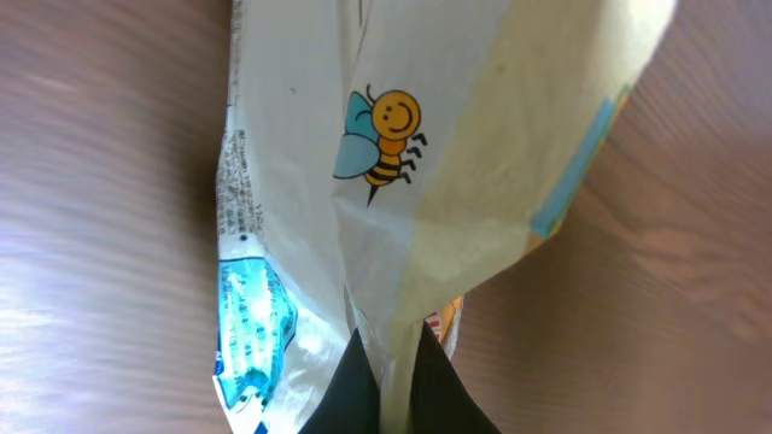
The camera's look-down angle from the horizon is 56 degrees.
